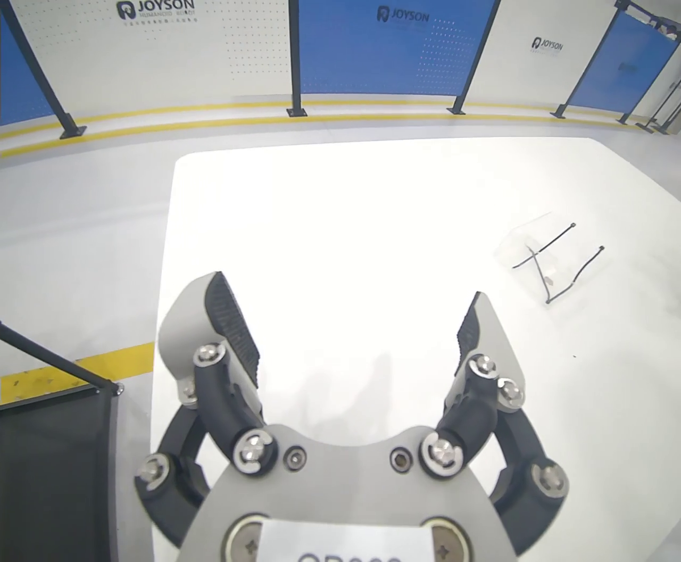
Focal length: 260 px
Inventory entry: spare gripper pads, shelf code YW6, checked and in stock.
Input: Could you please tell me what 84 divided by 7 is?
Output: 84 divided by 7 is 12.
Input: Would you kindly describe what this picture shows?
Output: A robotic gripper is held over a white table with a clear plastic item holding thin dark strips on it, and blue and white panels stand in the background.
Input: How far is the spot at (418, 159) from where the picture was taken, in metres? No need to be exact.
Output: 0.43 m
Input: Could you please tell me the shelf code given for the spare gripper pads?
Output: YW6
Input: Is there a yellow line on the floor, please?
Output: Yes, there is.
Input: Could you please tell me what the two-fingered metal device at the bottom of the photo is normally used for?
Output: It is normally used for gripping and picking up objects.
